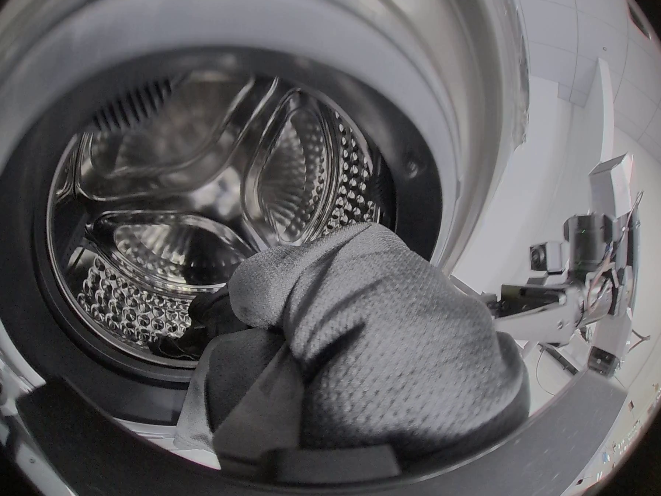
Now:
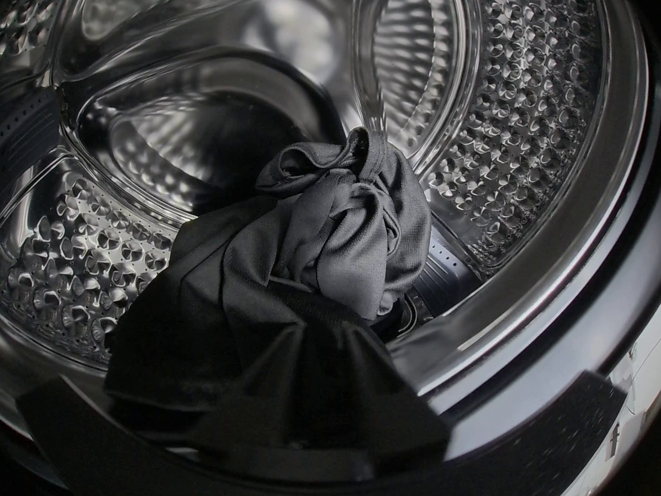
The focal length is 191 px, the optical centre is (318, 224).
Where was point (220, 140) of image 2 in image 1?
[182, 241]
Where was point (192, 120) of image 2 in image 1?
[167, 231]
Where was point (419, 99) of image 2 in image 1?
[298, 203]
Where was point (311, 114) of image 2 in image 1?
[228, 229]
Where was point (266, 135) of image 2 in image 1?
[206, 240]
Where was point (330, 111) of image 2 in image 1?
[238, 226]
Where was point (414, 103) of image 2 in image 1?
[295, 206]
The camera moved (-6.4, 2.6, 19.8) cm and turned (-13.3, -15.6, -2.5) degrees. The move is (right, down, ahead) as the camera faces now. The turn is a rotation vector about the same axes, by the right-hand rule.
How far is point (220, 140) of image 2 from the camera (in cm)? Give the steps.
In image 1: (182, 241)
Lens distortion: too large to triangulate
Depth ≈ 16.5 cm
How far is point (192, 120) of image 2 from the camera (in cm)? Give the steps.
In image 1: (167, 231)
Lens distortion: too large to triangulate
Depth ≈ 14.4 cm
